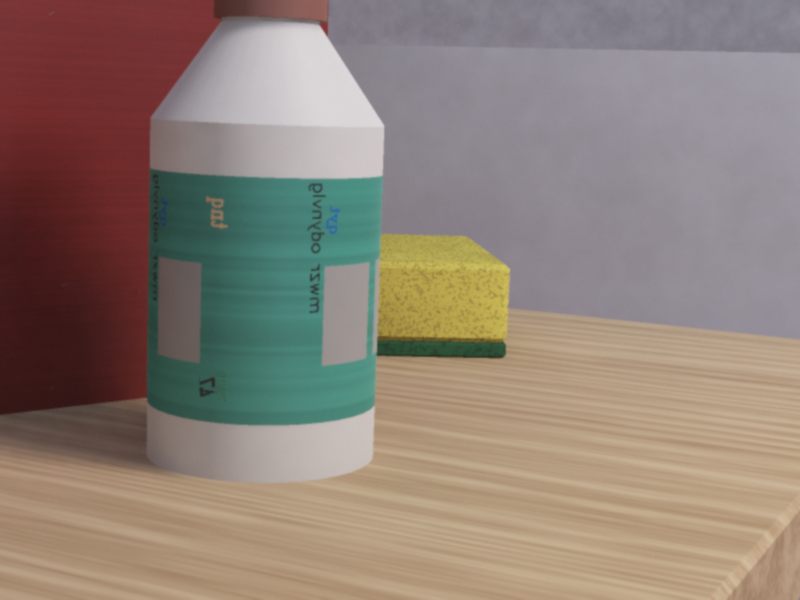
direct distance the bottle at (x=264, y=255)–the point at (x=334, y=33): 2834 mm
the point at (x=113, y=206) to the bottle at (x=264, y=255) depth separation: 86 mm
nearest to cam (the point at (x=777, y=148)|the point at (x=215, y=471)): the point at (x=215, y=471)
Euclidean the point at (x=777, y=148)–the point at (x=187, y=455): 581 mm
